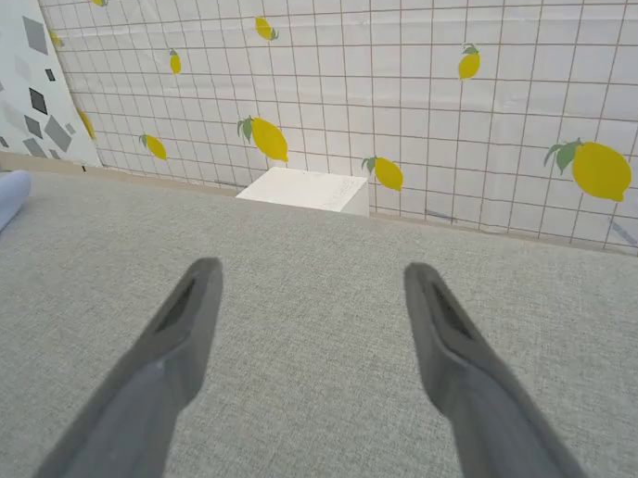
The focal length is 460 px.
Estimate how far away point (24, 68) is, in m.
1.19
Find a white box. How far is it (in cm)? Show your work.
Location: (289, 185)
Endpoints: (255, 181), (368, 197)
Size in pixels = sqrt((368 - 255)^2 + (197 - 181)^2) = 114 px
True size: about 23.1 cm
Distance from the camera = focal length * true size / size in pixels = 460 * 23.1 / 114 = 93.2 cm
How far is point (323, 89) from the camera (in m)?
0.83
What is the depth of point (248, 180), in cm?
103.5
